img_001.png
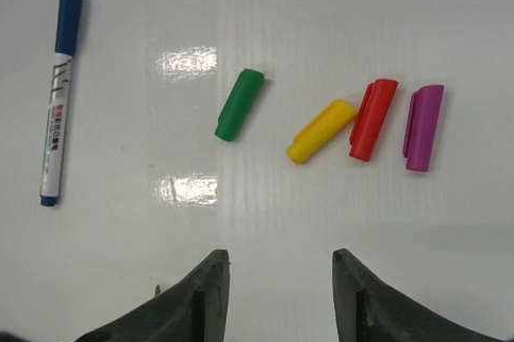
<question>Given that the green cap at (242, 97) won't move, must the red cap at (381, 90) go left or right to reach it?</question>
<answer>left</answer>
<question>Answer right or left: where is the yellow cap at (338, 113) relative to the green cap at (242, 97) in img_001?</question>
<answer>right</answer>
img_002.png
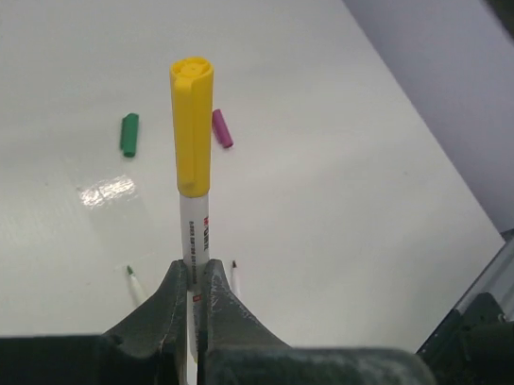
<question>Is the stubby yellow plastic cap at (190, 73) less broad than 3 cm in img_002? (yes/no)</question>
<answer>yes</answer>
